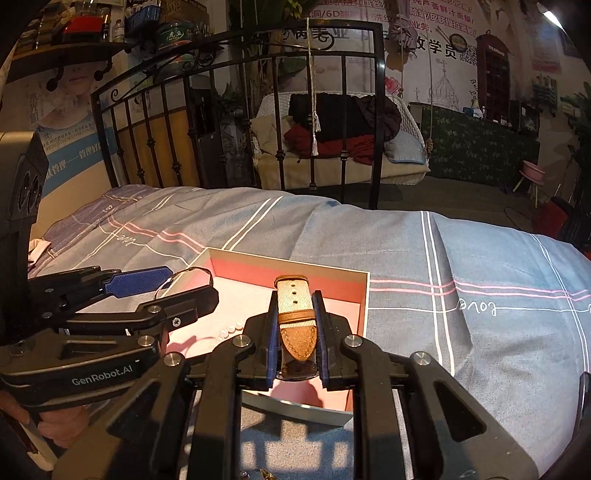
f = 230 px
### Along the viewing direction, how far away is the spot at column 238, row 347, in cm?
7.2

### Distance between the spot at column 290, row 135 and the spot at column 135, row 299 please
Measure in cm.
130.6

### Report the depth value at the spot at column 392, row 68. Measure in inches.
67.1

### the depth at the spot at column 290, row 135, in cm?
131.0

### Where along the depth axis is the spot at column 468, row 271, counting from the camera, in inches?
10.1

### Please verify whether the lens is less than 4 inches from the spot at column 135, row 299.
nope

